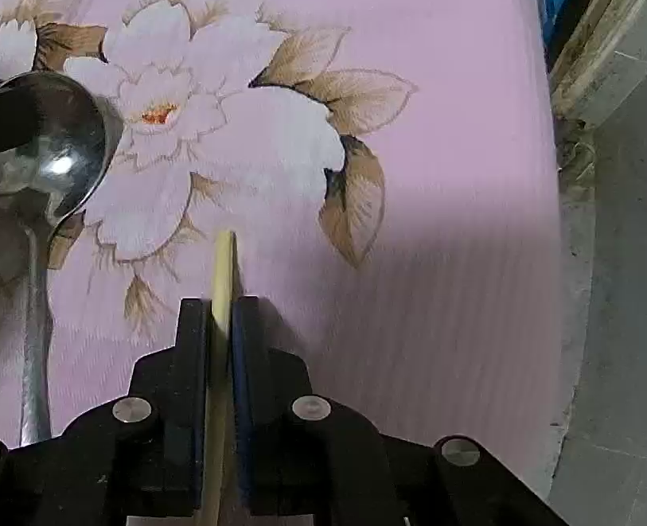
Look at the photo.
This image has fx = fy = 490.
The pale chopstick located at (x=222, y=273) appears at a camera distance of 0.12m.
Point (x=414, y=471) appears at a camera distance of 0.08m.
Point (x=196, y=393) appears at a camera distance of 0.09m.
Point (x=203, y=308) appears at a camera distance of 0.11m.
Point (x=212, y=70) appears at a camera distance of 0.14m.
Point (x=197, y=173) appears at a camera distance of 0.13m.
